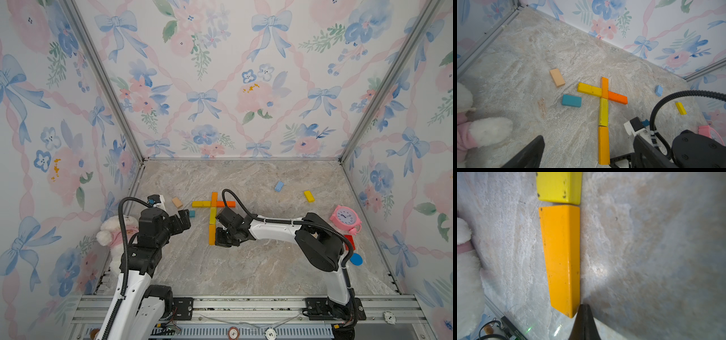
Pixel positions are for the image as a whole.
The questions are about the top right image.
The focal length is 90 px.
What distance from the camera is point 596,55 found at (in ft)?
1.464

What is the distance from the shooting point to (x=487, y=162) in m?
0.188

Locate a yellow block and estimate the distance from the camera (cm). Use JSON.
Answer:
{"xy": [603, 112], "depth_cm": 31.8}

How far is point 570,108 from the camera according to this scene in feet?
0.966

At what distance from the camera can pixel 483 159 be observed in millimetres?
188

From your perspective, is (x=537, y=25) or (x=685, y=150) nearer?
(x=685, y=150)

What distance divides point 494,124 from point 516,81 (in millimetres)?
124

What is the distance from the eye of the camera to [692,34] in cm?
49.1

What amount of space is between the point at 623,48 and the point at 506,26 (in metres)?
0.563

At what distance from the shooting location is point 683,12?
0.422 metres

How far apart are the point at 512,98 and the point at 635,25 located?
23.18 inches

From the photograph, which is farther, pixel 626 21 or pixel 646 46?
pixel 646 46

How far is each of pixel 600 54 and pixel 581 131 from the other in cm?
33.7

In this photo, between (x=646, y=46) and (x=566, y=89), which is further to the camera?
(x=646, y=46)

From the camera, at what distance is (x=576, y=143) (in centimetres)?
26.1

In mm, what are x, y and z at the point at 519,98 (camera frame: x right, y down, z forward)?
(-191, 34, 255)

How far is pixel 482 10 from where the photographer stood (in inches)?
12.49

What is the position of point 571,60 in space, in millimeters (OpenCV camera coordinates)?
(-74, -91, 377)
